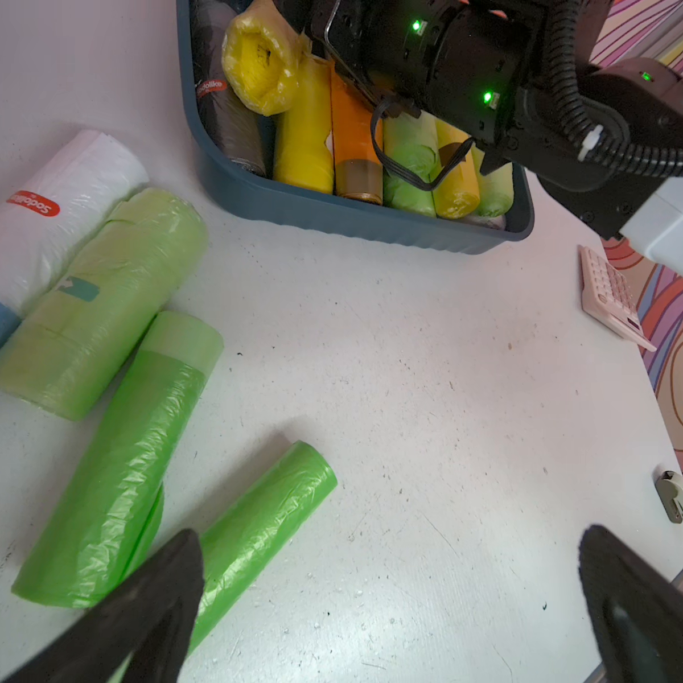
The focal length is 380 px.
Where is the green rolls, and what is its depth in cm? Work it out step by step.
Location: (263, 527)
Endpoints: (217, 521), (267, 564)
Size in pixels = sqrt((267 - 217)**2 + (564 - 521)**2) = 66 px
True size ~ 3.9 cm
Distance = focal length * true size / size in pixels = 380 * 3.9 / 66 = 22.5 cm
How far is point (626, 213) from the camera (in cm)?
20.0
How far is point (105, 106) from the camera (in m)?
0.28
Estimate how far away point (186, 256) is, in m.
0.25
